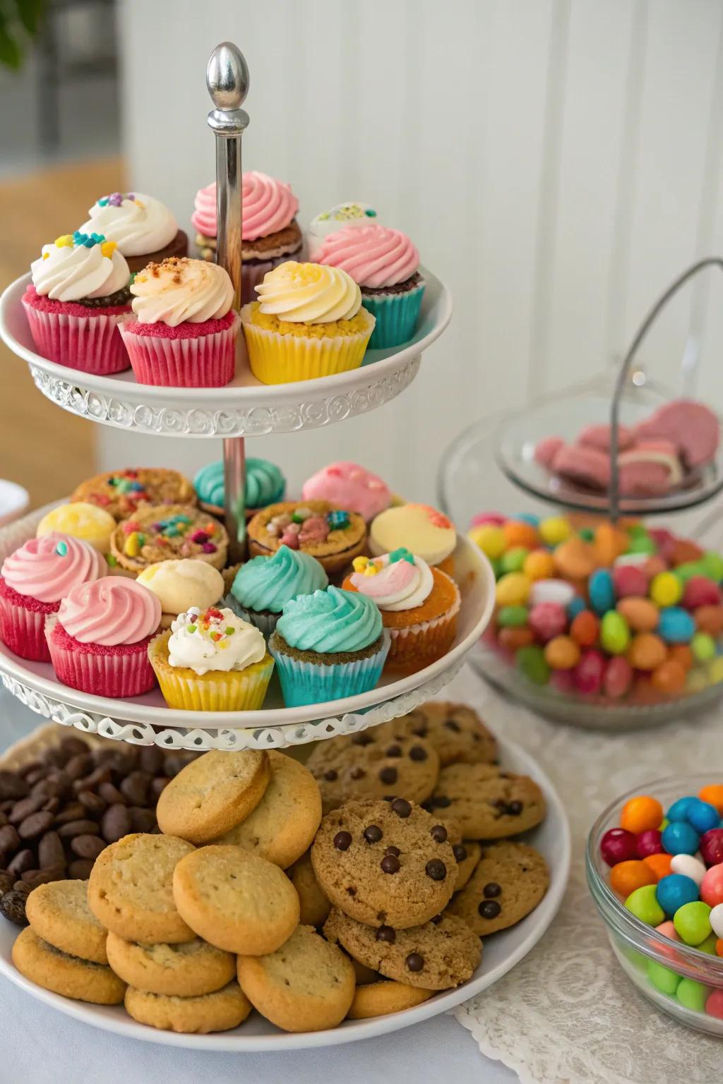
Measured from the camera, the teal frosted cupcake at <328, 646> is 922 mm away.
The teal frosted cupcake at <328, 646> has a width of 62 mm.
The breadth of the yellow frosted cupcake at <306, 324> is about 60 mm.
A ruler laid along the cookie at <411, 950> would read about 77 mm.
